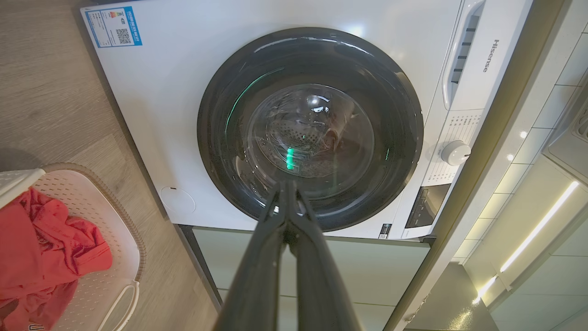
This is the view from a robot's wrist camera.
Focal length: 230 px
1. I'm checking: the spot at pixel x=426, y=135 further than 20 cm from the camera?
Yep.
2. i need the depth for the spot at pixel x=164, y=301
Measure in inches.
The depth is 29.7 in.
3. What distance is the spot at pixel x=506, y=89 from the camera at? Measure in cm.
The camera is 40.6 cm from the spot at pixel x=506, y=89.
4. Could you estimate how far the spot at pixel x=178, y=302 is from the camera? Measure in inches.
Roughly 32.9 in from the viewpoint.
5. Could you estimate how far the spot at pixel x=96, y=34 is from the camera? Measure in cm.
Close to 43.3 cm.
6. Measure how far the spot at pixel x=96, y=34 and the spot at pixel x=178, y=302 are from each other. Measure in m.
Estimated: 0.894 m.
